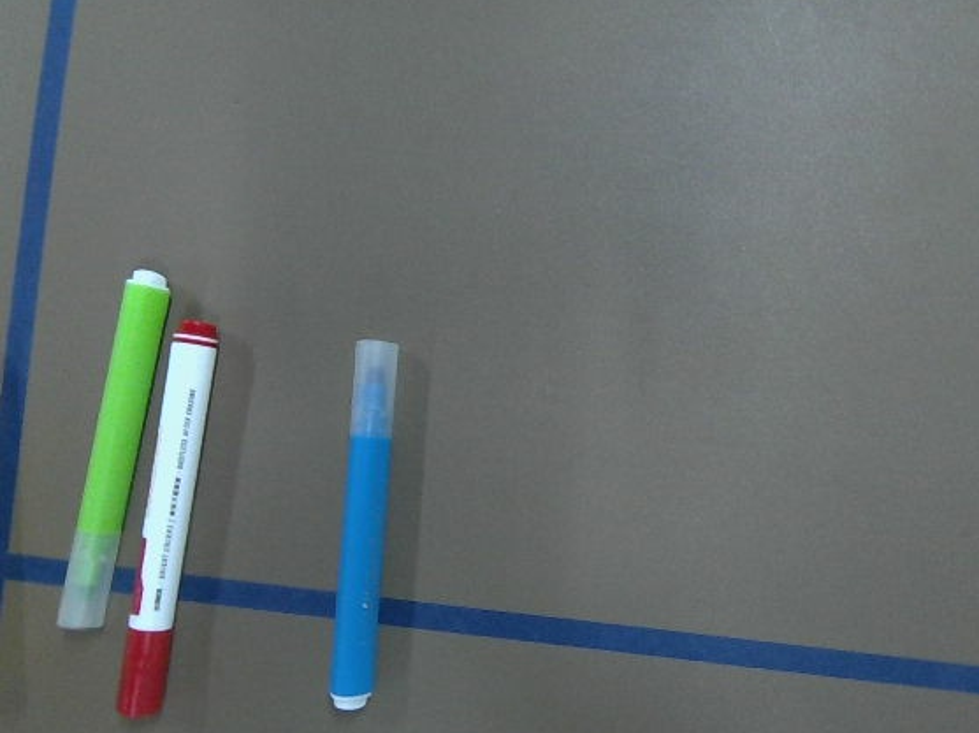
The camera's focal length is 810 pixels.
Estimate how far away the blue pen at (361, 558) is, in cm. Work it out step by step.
Real size ≈ 13.3 cm
Edges: (351, 710), (376, 341)
Size in the image = √((376 − 351)² + (710 − 341)²) = 370 px
Depth = focal length × real size ÷ size in the image = 810 × 13.3 ÷ 370 = 29.1 cm
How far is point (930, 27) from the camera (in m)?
0.307
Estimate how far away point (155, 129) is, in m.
0.315
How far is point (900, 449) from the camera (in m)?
0.300
